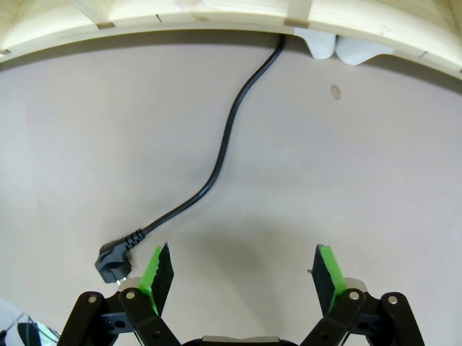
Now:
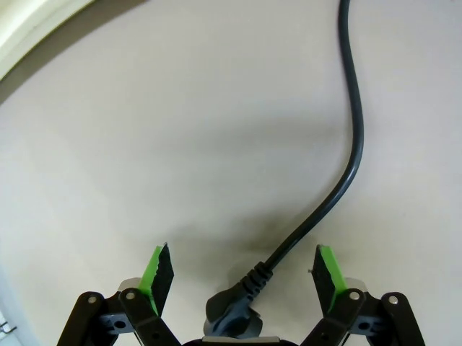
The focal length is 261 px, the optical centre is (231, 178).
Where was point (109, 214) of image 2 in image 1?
[64, 172]
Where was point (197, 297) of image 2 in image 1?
[98, 243]
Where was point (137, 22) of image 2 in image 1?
[124, 59]
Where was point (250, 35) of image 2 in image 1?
[180, 94]
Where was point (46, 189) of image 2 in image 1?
[28, 142]
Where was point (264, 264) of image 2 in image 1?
[142, 230]
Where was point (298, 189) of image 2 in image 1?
[174, 192]
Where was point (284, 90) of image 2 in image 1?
[185, 133]
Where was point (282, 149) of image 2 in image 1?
[172, 166]
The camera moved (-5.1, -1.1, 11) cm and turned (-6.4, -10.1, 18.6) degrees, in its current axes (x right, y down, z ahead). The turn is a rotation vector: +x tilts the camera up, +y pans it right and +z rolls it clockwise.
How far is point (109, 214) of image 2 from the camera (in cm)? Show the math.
Match in image 1: (64, 172)
Lens distortion: too large to triangulate
Depth ≈ 19.7 cm
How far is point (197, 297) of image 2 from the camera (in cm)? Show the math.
Match in image 1: (98, 243)
Lens distortion: too large to triangulate
Depth ≈ 18.7 cm
